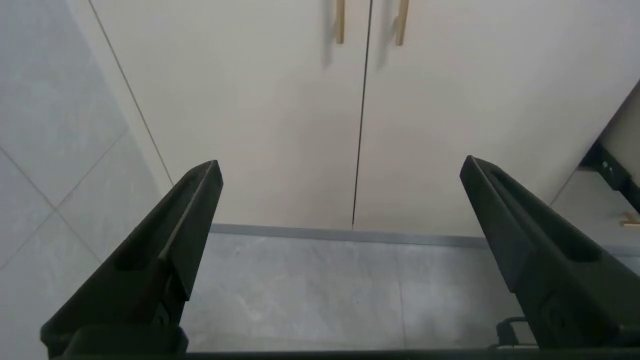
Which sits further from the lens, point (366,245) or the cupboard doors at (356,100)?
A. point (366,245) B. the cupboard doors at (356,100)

A

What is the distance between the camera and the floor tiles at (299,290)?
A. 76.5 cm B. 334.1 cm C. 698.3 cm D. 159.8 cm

A

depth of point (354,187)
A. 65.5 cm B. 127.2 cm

A

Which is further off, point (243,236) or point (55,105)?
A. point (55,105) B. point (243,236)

B

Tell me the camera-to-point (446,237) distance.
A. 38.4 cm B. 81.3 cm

B

